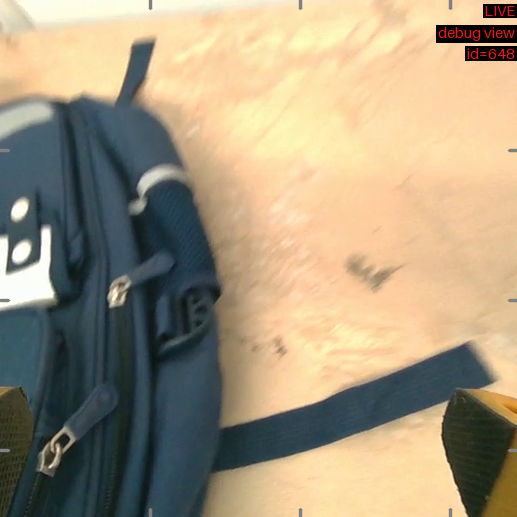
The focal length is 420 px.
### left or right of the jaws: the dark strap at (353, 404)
In this image, the dark strap at (353, 404) sits on the gripper's right.

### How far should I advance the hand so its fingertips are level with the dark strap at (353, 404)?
Along the tool axis, the dark strap at (353, 404) sits beyond the tool tip by 10.9 centimeters.

